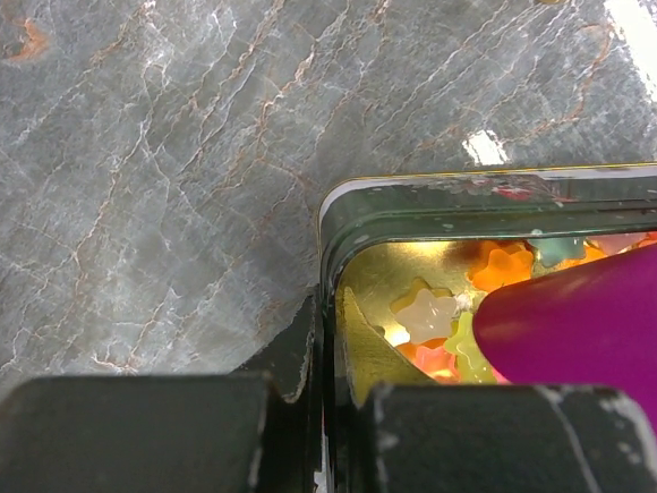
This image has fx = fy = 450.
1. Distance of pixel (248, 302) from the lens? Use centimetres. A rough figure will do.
about 20 centimetres
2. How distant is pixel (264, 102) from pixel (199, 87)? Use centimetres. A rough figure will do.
about 3 centimetres
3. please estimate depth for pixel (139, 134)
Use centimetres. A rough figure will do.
about 18 centimetres
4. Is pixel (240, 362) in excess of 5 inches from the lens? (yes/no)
yes
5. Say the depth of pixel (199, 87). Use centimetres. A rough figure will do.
about 18 centimetres
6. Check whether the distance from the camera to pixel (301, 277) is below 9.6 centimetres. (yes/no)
no
